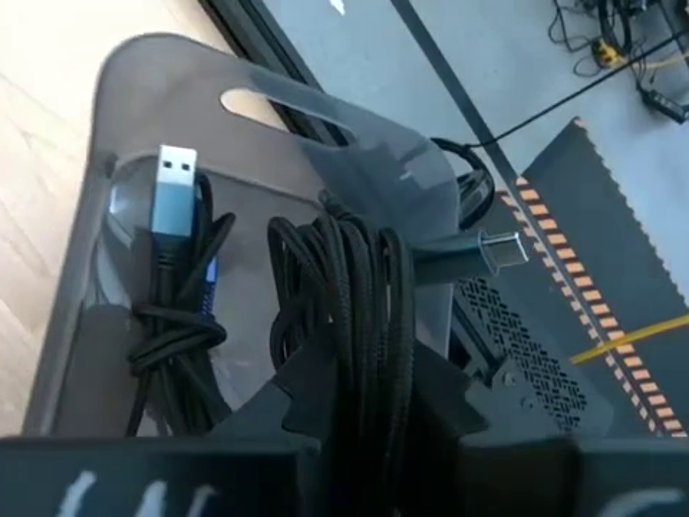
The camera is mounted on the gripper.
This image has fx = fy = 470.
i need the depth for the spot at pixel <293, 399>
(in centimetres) 6.7 centimetres.
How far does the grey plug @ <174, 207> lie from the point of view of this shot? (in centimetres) Estimated at 16.5 centimetres.
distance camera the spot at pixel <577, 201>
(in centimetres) Somewhere near 178.5 centimetres.
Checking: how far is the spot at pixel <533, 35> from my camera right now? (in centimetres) About 182.8 centimetres.
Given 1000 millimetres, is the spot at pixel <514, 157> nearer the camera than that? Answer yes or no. no
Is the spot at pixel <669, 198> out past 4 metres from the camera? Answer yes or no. no
